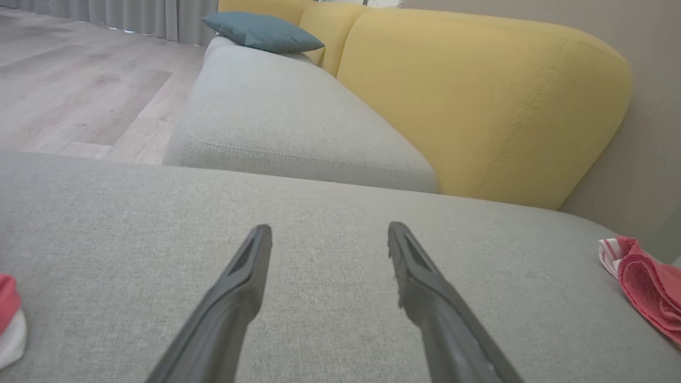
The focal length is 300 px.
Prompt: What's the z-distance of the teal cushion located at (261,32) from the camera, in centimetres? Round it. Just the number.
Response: 142

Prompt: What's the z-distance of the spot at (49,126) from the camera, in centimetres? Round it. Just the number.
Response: 98

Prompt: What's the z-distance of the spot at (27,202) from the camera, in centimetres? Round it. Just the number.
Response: 21

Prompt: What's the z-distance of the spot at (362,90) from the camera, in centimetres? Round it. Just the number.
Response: 121

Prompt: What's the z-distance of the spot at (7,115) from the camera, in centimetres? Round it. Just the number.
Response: 97

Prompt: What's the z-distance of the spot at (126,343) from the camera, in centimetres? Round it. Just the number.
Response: 15

